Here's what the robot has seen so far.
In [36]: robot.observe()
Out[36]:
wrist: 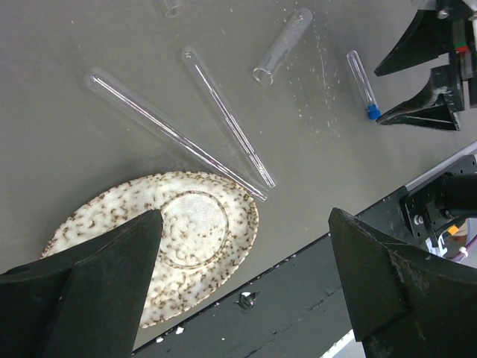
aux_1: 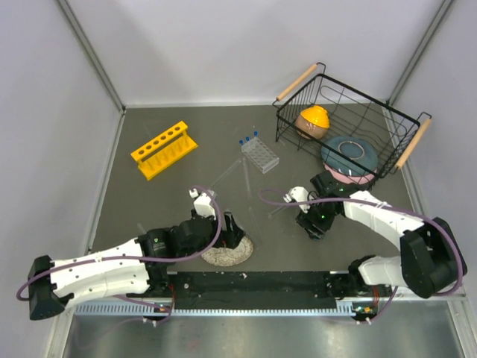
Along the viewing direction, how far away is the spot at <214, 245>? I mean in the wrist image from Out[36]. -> 10.2 inches
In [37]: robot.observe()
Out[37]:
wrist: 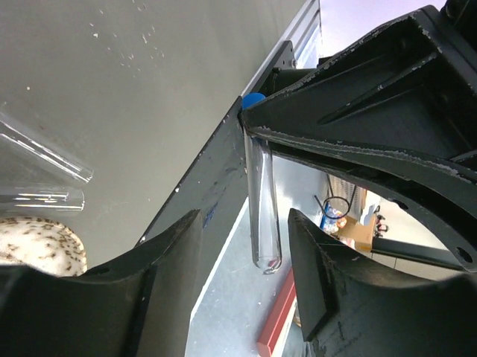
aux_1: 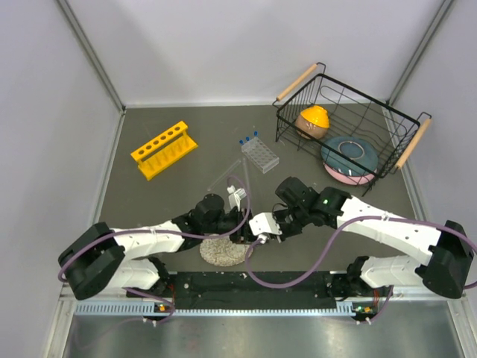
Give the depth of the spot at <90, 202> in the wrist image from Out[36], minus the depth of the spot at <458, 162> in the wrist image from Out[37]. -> 4.4 inches
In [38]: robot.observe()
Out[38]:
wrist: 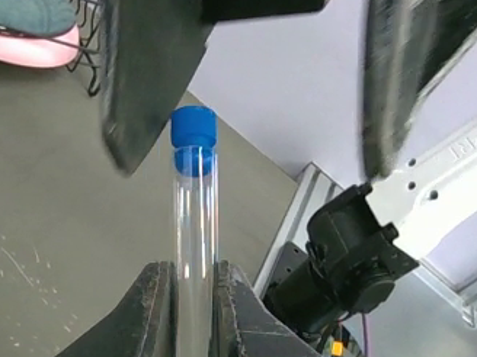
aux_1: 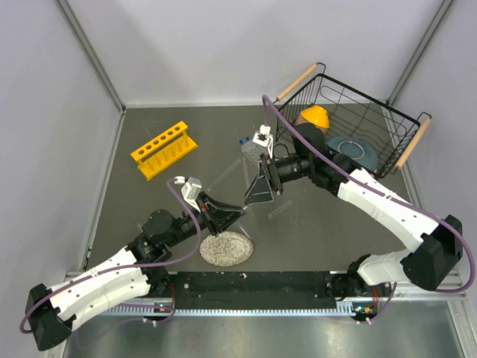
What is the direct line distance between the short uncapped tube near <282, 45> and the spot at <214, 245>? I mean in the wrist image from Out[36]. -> 8.6 inches
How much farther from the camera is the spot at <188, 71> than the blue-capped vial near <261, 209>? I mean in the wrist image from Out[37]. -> 5.1 inches
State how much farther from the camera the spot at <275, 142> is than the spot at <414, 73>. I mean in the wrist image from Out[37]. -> 1.3 inches
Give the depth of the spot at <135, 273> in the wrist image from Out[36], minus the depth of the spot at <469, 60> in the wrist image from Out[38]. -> -24.0 inches
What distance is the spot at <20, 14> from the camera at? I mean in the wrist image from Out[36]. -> 7.9 inches
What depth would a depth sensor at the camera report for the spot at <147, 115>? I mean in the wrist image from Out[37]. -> 8.8 inches
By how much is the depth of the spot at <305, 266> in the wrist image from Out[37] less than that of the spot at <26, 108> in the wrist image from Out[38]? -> 17.1 inches
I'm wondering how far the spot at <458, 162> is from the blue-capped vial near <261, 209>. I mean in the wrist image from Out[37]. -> 3.0 inches
